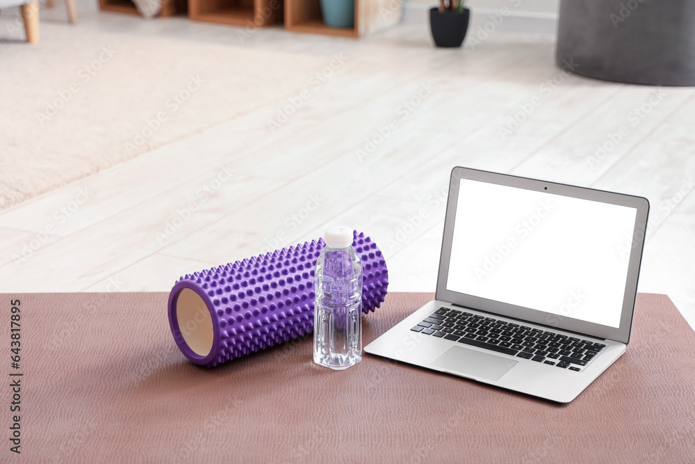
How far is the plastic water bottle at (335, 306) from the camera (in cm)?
98.2
